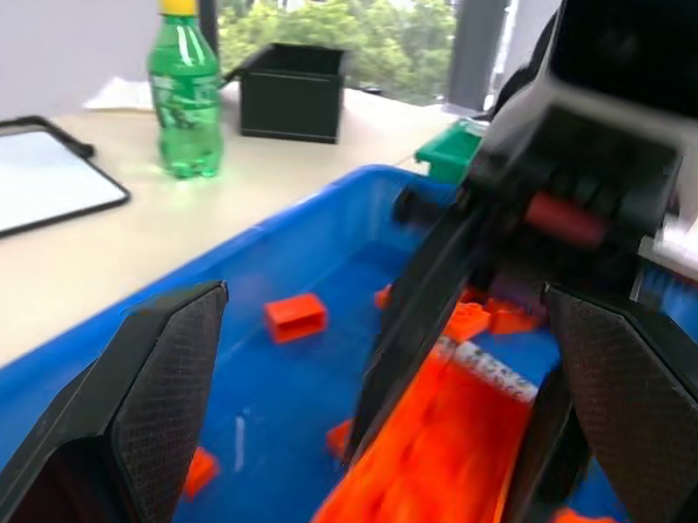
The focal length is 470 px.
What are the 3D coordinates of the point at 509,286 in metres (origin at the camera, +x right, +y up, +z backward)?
(0.044, -0.007, -0.128)

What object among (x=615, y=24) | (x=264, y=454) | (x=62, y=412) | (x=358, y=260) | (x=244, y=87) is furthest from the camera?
(x=244, y=87)

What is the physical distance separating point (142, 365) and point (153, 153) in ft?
1.61

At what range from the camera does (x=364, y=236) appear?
349 mm

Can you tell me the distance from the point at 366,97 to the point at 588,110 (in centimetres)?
69.1

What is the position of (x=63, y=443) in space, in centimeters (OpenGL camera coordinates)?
(-3.4, -2.2, -5.4)

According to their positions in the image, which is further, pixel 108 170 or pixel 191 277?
pixel 108 170

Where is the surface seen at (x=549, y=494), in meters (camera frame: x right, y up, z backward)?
(0.043, -0.051, -0.100)

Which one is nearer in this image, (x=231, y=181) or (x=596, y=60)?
(x=596, y=60)

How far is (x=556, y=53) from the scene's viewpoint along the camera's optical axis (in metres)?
0.12

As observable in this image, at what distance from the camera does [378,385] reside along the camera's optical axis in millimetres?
110

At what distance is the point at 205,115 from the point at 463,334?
318 mm

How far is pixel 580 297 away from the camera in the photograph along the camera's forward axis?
8.8 centimetres

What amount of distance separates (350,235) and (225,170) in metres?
0.21

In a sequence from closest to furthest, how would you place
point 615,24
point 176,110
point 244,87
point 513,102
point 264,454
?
point 615,24 < point 513,102 < point 264,454 < point 176,110 < point 244,87

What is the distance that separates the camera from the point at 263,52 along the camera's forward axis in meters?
0.63

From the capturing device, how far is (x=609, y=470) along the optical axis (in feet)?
0.25

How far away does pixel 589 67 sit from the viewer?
10.9 centimetres

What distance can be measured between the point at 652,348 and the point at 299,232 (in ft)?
0.72

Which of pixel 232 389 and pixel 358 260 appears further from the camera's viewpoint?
pixel 358 260

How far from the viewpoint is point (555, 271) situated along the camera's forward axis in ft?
0.39

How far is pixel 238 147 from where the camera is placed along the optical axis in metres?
0.54

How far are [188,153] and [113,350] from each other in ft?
1.33
